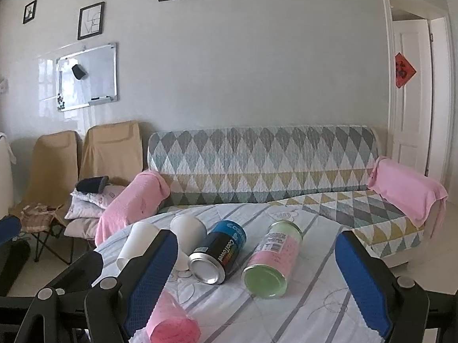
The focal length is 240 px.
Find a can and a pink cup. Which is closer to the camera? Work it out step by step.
Can: at (210, 261), depth ≈ 32.9 cm
Pink cup: at (170, 330), depth ≈ 21.3 cm
Depths: 21.3 < 32.9
Answer: pink cup
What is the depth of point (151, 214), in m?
1.18
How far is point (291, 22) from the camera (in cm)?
144.9
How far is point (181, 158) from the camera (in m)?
1.42
